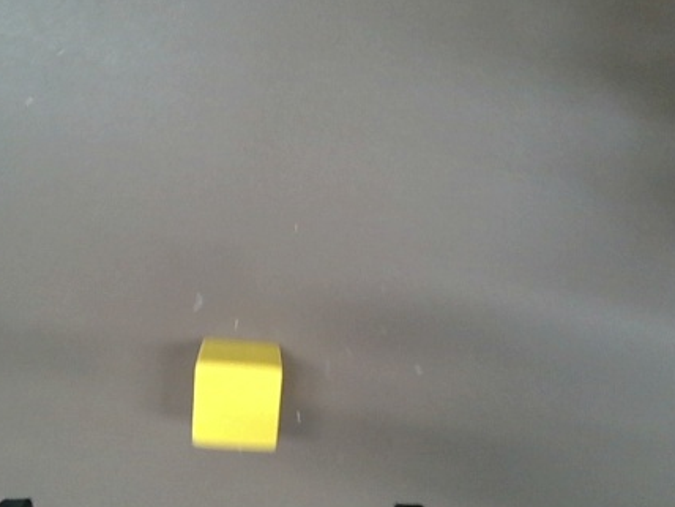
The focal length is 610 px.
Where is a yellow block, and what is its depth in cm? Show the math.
Location: (237, 394)
Endpoints: (234, 449), (240, 340)
Apparent size = √((240 − 234)² + (449 − 340)²) = 109 px
True size ≈ 6.8 cm
Distance from the camera = focal length × true size / apparent size = 610 × 6.8 / 109 = 38.1 cm
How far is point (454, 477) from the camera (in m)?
0.409
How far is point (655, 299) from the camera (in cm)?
38.0
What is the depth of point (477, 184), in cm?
36.8
